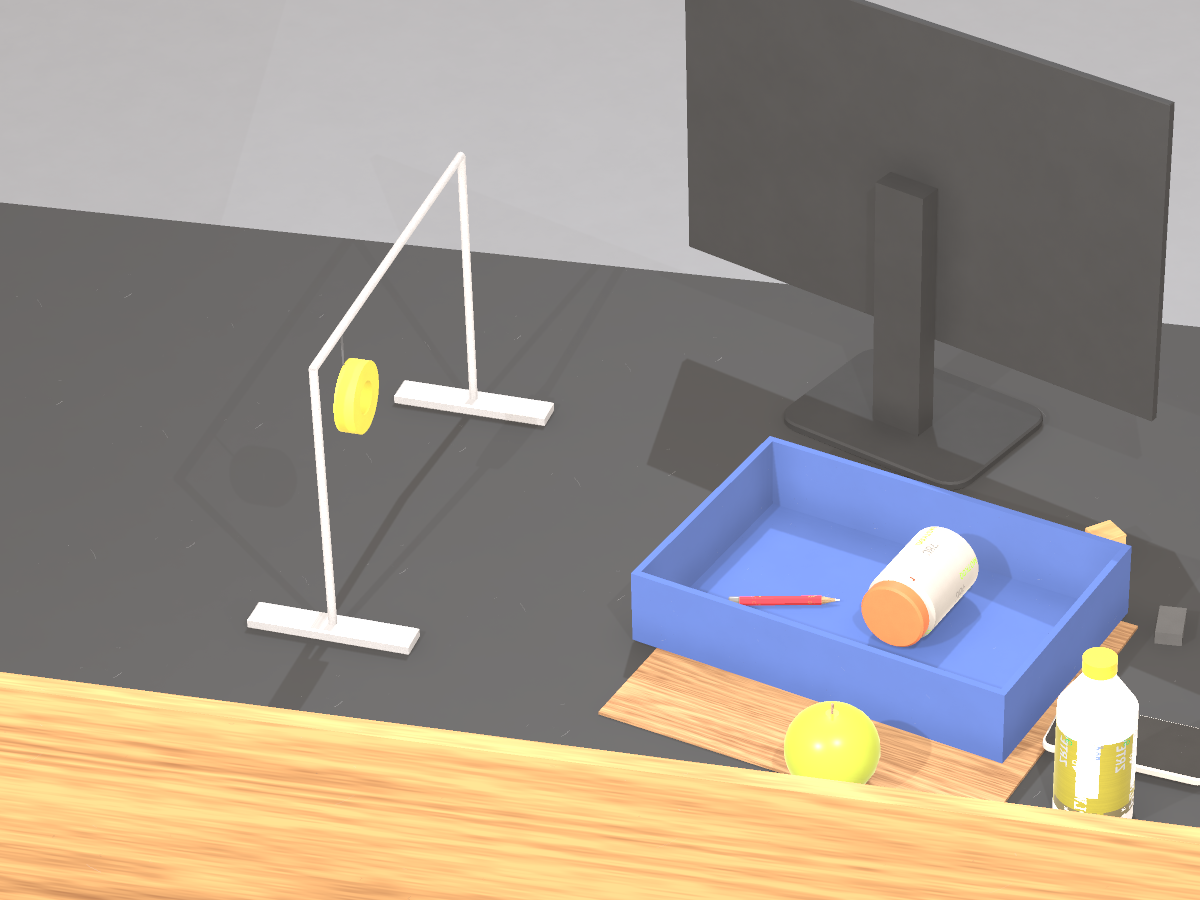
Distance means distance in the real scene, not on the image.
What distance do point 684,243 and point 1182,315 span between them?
2.477ft

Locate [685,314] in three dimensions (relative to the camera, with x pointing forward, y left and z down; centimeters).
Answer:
(425.4, -8.9, -14.1)

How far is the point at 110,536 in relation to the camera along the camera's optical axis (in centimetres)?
394.3

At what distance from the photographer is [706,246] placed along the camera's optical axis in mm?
4139

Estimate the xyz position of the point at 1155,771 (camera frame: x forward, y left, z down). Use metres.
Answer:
(3.582, -0.487, 0.282)

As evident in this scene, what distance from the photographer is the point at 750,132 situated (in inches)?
158.50

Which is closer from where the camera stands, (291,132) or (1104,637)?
(1104,637)

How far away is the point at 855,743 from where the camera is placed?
353.2 centimetres

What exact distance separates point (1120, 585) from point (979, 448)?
1.009ft

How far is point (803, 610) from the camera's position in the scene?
3.80 m

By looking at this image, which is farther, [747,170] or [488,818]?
[747,170]

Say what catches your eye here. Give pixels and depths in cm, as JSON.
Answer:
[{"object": "block", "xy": [1170, 625], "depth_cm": 375.5}]

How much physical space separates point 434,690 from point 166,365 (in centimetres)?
63.6

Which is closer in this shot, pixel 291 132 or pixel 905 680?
pixel 905 680

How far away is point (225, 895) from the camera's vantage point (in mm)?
3395

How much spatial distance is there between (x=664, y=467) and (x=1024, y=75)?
0.55 metres

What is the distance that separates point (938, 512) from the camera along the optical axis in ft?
12.61

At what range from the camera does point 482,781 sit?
325.9 centimetres
